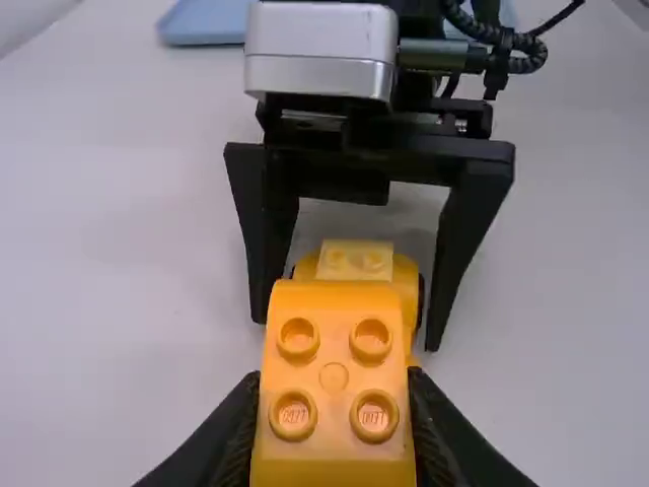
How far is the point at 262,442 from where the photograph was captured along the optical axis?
78 millimetres

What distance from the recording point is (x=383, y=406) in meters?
0.080

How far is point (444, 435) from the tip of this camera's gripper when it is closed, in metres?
0.037

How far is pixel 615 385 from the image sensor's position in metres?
0.170

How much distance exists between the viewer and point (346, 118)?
0.155 meters

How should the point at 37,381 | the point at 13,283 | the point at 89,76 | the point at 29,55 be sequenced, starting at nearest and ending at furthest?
the point at 37,381 < the point at 13,283 < the point at 89,76 < the point at 29,55

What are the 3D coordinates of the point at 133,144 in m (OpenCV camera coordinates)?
(-0.156, -0.080, 0.307)

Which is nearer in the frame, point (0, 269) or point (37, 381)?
point (37, 381)

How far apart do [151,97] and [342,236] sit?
244 millimetres

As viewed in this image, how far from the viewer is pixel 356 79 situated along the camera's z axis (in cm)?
10.7

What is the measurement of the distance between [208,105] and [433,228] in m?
0.227

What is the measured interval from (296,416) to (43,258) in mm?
227

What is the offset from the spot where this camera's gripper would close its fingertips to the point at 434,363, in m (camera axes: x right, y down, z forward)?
(0.046, 0.019, 0.085)

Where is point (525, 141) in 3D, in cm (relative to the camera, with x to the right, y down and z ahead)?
(13.9, -7.7, 28.5)

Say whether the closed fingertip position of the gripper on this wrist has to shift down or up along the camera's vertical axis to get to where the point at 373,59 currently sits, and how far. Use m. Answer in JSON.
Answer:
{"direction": "up", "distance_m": 0.084}

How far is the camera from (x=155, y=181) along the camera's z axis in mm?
276

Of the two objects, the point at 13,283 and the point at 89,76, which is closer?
the point at 13,283

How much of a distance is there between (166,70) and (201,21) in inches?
3.86

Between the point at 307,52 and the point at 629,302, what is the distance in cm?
19.6

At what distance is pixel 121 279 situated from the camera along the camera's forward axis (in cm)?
22.0

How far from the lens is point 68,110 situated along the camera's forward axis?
0.347m

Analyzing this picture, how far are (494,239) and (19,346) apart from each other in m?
0.256

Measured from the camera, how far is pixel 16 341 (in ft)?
0.648

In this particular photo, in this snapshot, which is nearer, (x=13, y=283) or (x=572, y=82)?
(x=13, y=283)

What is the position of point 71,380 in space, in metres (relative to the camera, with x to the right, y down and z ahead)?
(-0.122, 0.062, 0.182)

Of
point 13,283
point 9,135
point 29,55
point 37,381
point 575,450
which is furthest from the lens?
point 29,55

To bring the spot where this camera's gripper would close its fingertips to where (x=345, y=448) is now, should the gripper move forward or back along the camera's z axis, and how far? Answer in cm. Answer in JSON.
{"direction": "back", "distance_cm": 1.8}
